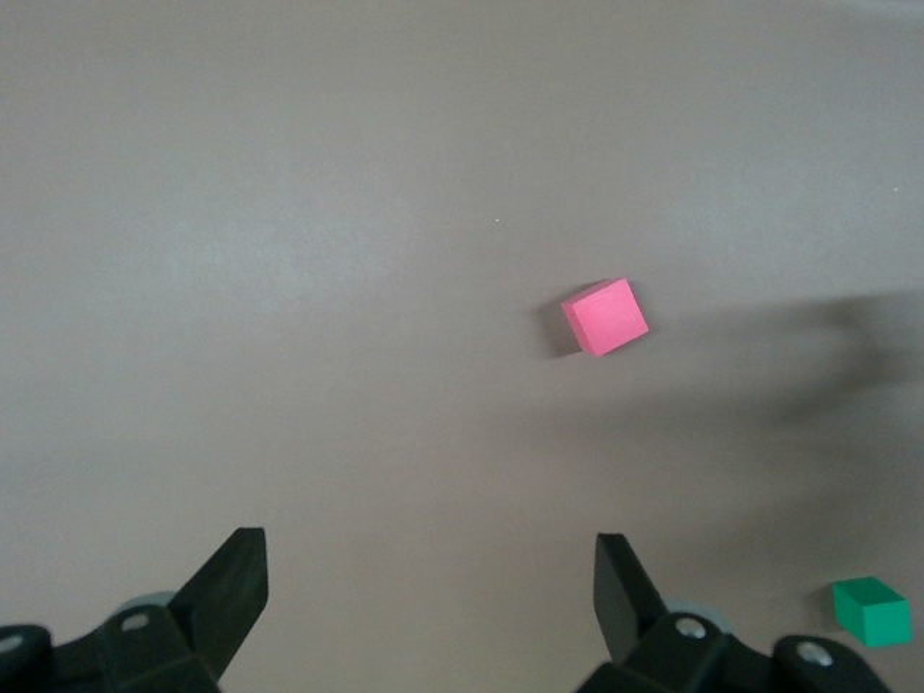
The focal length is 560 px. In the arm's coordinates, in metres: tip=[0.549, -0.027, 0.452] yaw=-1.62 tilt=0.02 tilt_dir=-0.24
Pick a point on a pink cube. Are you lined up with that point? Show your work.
Pink cube: at (604, 314)
Going straight down, the gripper lands at: (456, 379)
Gap right in the picture ~ 0.149 m
Gap up in the picture ~ 0.070 m
Picture right, in the arm's axes = (cos(yaw), sin(yaw)) = (cos(-1.62), sin(-1.62)) = (-0.049, -0.999)
Picture up, in the arm's axes = (-sin(yaw), cos(yaw)) = (0.999, -0.049)
Move = gap right * picture right + gap up * picture up = 0.149 * (-0.049, -0.999) + 0.070 * (0.999, -0.049) = (0.063, -0.152) m
Goal = tip + move = (0.549, -0.027) + (0.063, -0.152) = (0.612, -0.179) m
Distance to move = sqrt(0.063**2 + (-0.152)**2) = 0.165 m
Lined up (within 0.02 m)? 0.165 >= 0.02, so no
